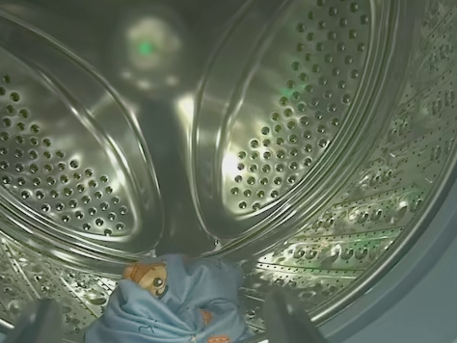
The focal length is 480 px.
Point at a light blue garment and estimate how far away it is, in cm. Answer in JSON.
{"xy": [144, 326], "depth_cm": 33.5}
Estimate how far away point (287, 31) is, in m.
0.460
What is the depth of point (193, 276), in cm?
37.8
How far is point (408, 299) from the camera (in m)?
0.230
